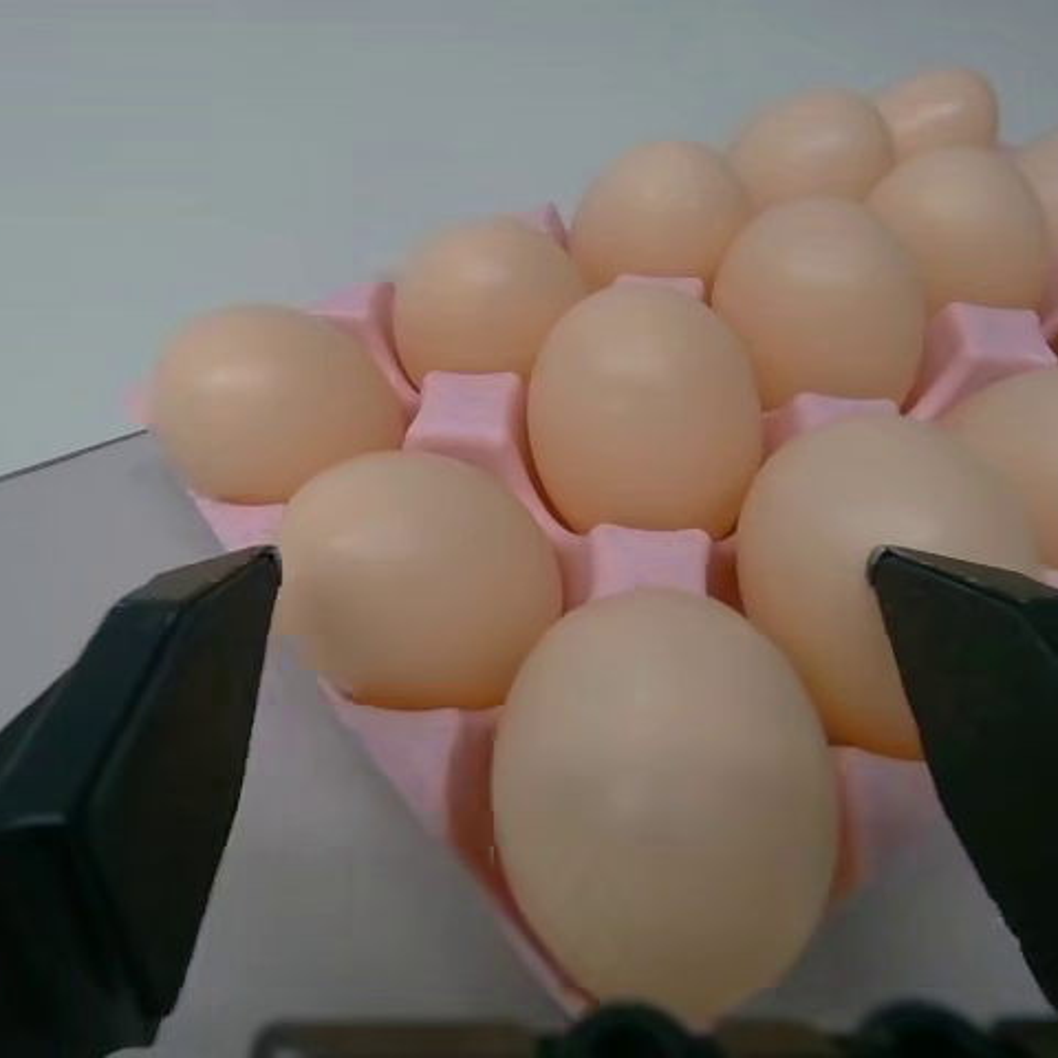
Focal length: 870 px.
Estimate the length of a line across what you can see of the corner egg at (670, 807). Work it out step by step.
Actual size ≈ 3.9 cm
Edge pixels: (490, 807), (840, 807)
Apparent size = 840 - 490 = 350 px
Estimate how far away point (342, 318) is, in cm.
16.8
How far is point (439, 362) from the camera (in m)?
0.154
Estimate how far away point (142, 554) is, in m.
0.170
